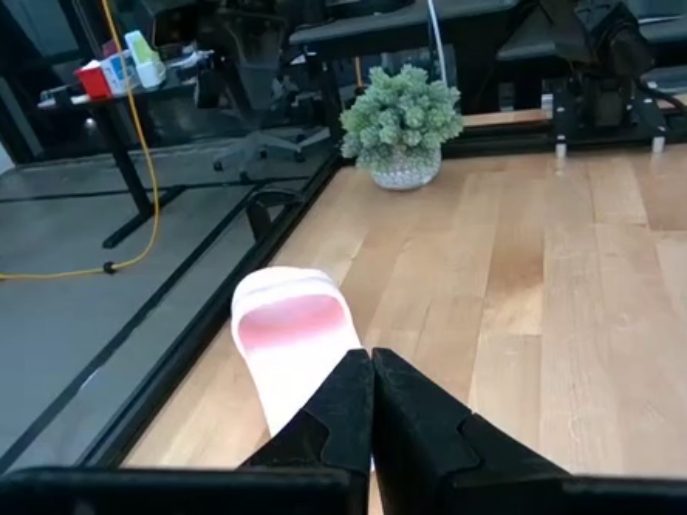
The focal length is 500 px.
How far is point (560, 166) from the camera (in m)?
0.621
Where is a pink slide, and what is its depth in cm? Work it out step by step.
Location: (294, 334)
Opposite edges: (246, 360), (350, 319)
Span in pixels = √((350 - 246)² + (360 - 319)²) = 112 px
Actual span ≈ 9.3 cm
Distance = focal length · actual span / span in pixels = 500 · 9.3 / 112 = 41.5 cm
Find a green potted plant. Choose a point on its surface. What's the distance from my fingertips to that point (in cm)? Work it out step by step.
Where the fingertips would meet: pixel (371, 370), depth ≈ 11.0 cm
Green potted plant: pixel (401, 118), depth ≈ 57.5 cm
Ahead = object depth - fingertip depth = 57.5 - 11.0 = 46.5 cm
Right of the fingertips ≈ 7.8 cm
Down from the fingertips ≈ -20.9 cm
Straight-line distance = √(ahead² + right² + down²) = √(46.5² + 7.8² + (-20.9)²) = 51.6 cm
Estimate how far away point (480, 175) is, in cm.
65.0
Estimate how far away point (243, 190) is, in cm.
319.1
